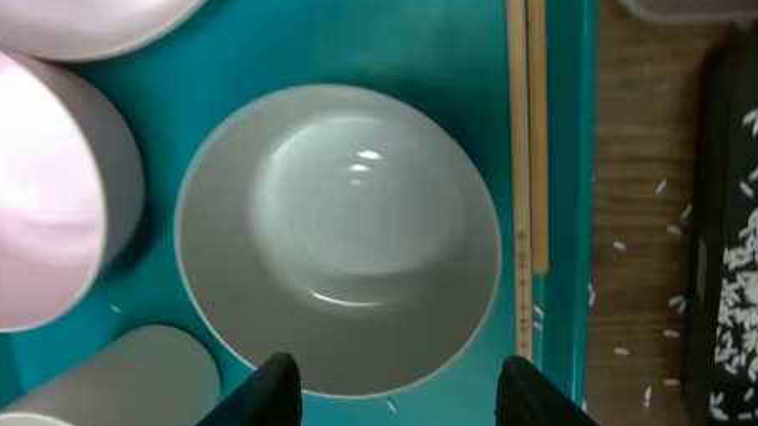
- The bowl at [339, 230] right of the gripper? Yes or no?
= no
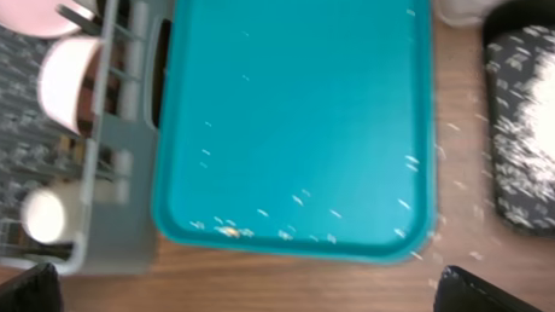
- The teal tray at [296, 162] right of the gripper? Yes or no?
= yes
